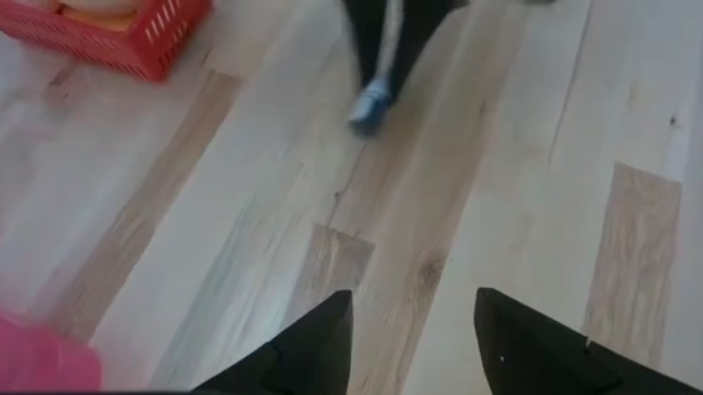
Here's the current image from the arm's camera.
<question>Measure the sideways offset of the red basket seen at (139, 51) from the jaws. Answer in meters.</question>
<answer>Left by 0.167 meters</answer>
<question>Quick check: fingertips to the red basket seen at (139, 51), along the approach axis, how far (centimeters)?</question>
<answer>19.0 centimeters</answer>
